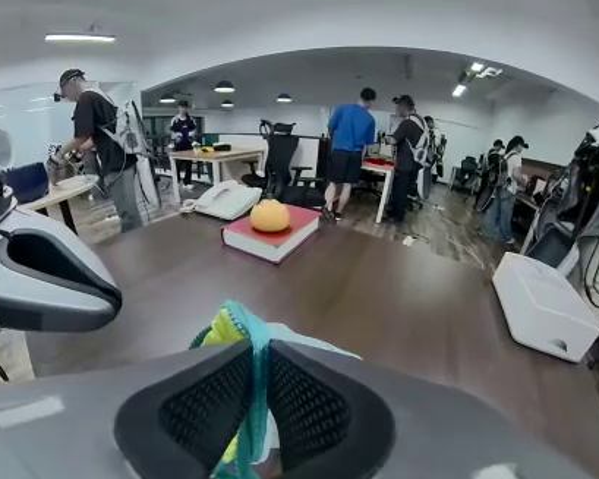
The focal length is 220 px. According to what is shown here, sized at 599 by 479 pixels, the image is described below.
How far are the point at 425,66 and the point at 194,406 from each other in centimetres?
683.5

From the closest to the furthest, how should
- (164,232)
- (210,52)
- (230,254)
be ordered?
(230,254)
(164,232)
(210,52)

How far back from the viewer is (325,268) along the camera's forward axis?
0.510 metres

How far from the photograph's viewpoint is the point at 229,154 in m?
2.519

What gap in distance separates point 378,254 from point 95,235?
2881 mm

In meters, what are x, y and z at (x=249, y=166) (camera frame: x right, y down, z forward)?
(-0.706, -1.070, 3.055)

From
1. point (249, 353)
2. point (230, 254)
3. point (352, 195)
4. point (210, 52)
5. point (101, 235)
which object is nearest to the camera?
point (249, 353)

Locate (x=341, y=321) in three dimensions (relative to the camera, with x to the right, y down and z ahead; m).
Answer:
(0.074, 0.139, 0.367)

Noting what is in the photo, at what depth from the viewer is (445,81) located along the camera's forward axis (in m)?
4.359

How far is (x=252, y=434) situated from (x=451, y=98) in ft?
22.577

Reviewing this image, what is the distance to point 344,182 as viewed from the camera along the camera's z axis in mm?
2669

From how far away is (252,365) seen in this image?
0.101 m

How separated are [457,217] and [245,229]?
15.228ft

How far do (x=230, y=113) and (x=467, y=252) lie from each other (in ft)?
19.634

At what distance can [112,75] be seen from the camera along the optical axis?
298.0 cm

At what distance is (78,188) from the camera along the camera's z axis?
0.953m

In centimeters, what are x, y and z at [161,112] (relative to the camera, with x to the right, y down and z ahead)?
(-346.0, -335.2, 455.2)

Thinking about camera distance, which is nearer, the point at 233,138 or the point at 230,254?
the point at 230,254

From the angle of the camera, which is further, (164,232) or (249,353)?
(164,232)

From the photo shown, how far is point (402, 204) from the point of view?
321.3cm

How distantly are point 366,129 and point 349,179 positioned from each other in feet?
2.050

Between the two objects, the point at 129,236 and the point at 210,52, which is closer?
the point at 129,236

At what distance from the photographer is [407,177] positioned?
9.903ft
